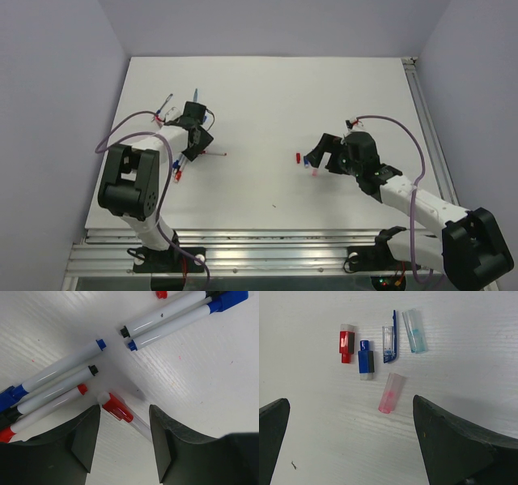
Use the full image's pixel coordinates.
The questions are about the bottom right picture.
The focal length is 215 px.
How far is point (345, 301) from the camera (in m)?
0.232
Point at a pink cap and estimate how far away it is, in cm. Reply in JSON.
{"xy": [391, 393], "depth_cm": 20.3}
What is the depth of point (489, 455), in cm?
6.1
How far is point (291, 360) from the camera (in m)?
0.278
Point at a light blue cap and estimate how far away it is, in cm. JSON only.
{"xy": [414, 338], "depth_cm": 18.6}
